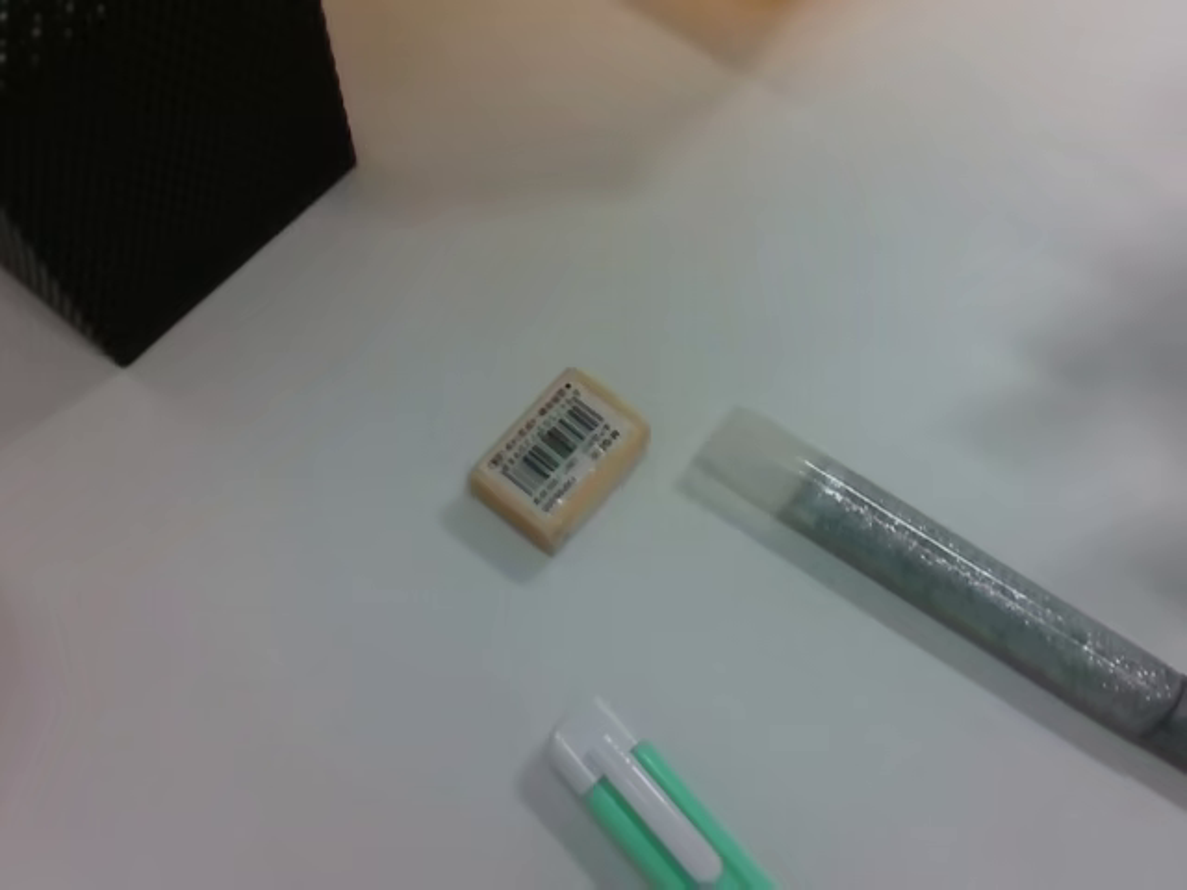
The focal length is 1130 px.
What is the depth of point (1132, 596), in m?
0.23
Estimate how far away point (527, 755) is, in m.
0.21
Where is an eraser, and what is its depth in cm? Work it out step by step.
Location: (579, 440)
Opposite edges: (506, 520), (615, 398)
Span in pixels = sqrt((615 - 506)^2 + (520 - 398)^2) = 164 px
Actual span ≈ 3.4 cm
Depth = focal length * actual span / span in pixels = 1130 * 3.4 / 164 = 23.4 cm
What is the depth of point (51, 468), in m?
0.23
